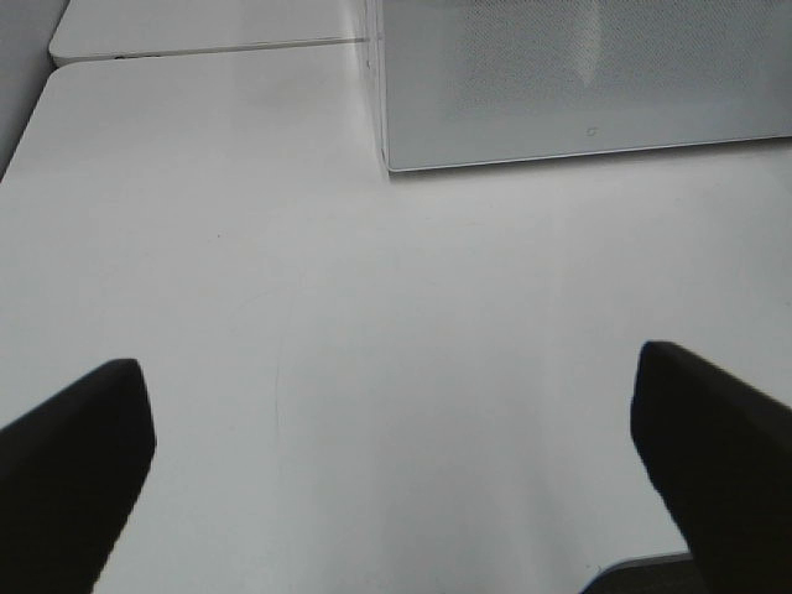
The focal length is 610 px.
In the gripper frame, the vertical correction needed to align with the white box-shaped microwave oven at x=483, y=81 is 4.1cm up.
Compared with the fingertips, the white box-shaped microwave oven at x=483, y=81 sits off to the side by 7.5cm to the right.
